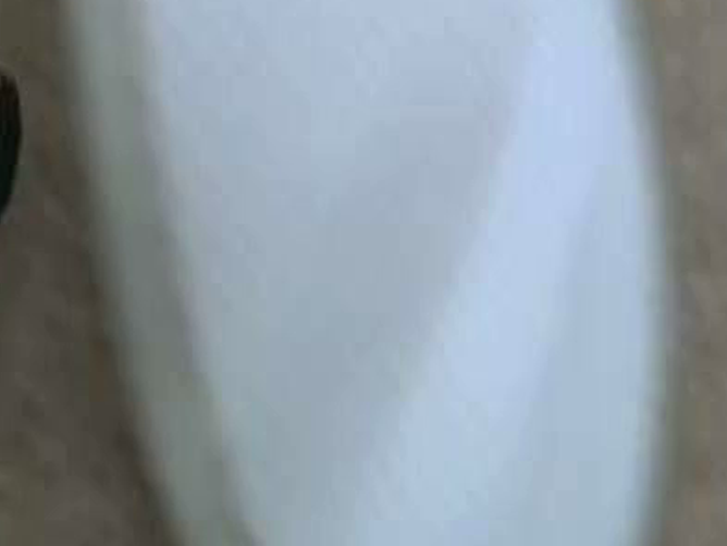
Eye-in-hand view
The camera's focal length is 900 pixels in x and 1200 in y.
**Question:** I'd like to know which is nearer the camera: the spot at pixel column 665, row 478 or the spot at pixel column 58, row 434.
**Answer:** spot at pixel column 58, row 434

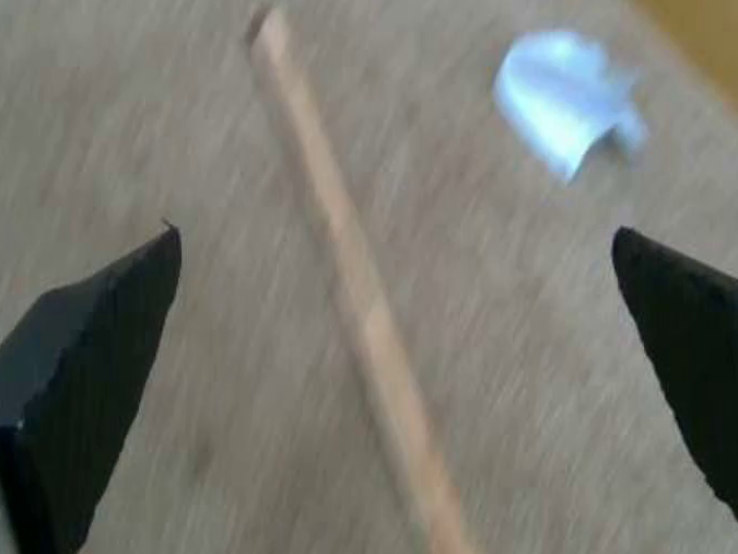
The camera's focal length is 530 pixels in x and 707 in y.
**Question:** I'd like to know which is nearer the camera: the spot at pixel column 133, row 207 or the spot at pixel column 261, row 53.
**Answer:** spot at pixel column 133, row 207

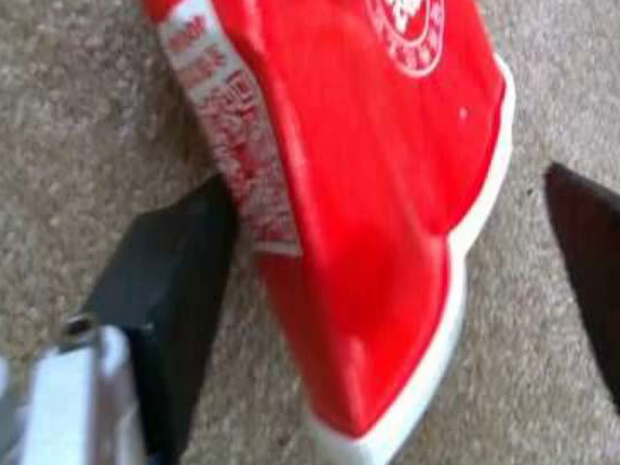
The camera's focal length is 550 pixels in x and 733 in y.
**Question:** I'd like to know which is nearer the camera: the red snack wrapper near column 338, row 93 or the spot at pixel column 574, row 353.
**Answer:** red snack wrapper near column 338, row 93

